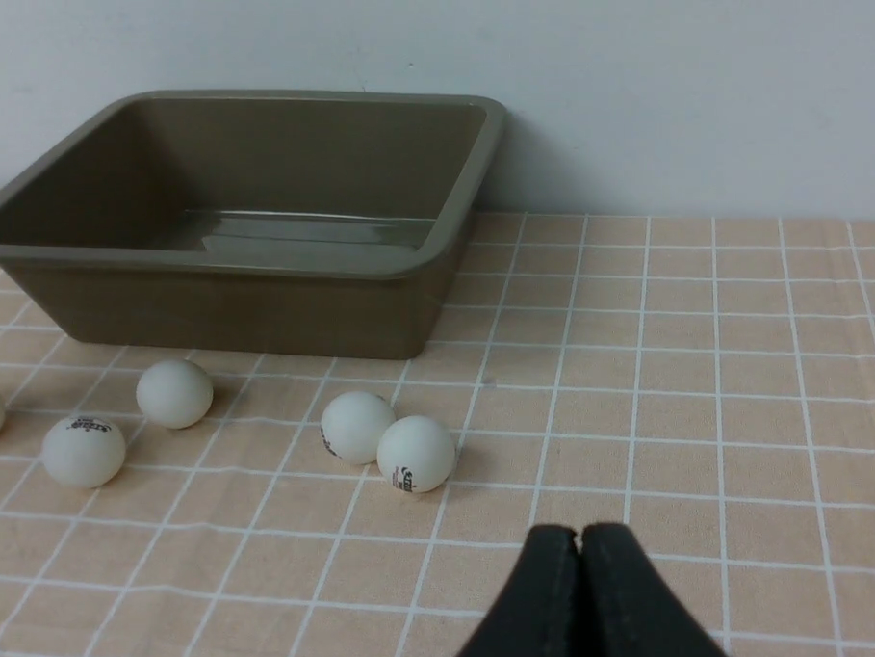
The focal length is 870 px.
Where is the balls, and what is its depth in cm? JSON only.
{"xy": [416, 453], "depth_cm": 44.2}
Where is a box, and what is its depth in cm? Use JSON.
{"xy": [232, 260], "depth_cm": 48.7}
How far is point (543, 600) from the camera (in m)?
0.09
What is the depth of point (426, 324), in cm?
54.3
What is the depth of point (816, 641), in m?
0.38
